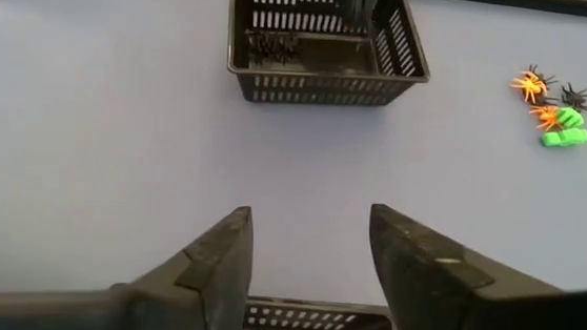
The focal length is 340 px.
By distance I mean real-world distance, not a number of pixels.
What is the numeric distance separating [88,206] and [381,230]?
0.227 metres

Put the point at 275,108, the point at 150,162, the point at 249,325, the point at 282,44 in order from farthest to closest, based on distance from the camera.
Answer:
the point at 282,44, the point at 275,108, the point at 150,162, the point at 249,325

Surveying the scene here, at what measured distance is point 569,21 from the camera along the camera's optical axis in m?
0.412

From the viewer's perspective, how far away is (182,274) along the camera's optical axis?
0.063 m

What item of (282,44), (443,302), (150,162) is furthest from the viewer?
(282,44)

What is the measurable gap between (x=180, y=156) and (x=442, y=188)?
215mm

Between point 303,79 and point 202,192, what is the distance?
116mm

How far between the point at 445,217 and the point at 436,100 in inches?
4.56

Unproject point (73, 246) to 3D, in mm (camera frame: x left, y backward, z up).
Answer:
(152, -228, -56)

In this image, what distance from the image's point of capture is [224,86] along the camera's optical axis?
304 mm

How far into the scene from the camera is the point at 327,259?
0.249 m

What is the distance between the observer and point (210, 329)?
61 millimetres

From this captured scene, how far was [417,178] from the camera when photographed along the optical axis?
11.40 inches

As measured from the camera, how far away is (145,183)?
255 millimetres

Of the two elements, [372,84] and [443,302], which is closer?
[443,302]

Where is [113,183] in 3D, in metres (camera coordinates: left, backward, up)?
(0.136, -0.251, -0.014)

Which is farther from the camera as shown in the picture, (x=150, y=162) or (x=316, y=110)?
(x=316, y=110)

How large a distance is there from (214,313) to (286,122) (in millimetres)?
242

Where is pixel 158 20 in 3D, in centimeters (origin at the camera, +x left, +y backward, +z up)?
(13.2, -32.8, 14.1)

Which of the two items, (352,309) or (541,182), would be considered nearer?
(352,309)

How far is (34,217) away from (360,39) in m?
0.319

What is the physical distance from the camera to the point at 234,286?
79mm

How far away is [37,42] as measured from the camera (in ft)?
0.977
